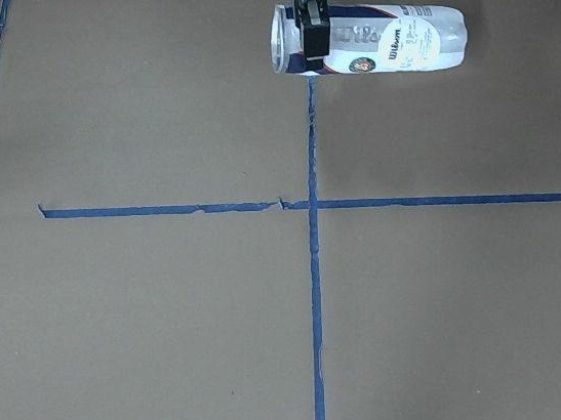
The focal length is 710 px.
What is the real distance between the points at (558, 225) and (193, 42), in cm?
51.1
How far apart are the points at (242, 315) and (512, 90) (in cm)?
43.1
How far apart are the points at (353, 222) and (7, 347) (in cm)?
39.4
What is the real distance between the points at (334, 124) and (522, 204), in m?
0.247
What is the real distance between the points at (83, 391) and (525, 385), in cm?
46.7
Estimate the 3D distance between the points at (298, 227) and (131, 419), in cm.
26.3
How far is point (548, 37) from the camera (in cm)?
94.7
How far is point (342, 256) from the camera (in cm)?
81.0
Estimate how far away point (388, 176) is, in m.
0.851
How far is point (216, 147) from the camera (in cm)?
85.9
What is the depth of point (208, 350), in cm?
76.5
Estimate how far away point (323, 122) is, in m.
0.878
